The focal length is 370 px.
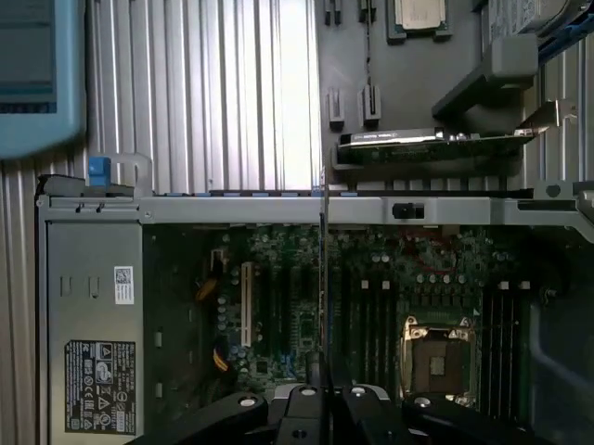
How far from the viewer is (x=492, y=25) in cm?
35.0

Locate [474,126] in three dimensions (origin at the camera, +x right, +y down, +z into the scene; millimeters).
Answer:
(187, -105, 380)

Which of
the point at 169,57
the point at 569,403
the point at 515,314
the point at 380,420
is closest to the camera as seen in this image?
the point at 380,420

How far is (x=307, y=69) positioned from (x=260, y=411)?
0.37 m

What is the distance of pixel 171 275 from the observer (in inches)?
11.41

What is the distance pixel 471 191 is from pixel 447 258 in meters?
0.07

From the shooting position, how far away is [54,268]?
245 millimetres

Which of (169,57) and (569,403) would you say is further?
(169,57)

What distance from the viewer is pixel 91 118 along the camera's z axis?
16.10 inches

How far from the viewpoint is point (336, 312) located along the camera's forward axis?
1.252 ft

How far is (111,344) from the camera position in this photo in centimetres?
24.4

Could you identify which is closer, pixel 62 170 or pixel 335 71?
pixel 335 71

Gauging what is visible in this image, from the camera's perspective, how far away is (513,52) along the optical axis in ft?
0.80

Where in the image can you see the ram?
[324, 279]

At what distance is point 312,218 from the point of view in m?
0.23

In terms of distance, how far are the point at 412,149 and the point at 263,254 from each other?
0.18 m

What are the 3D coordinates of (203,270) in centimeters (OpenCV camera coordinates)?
(-9.2, 4.3, 36.5)

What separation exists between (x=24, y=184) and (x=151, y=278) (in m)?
0.28
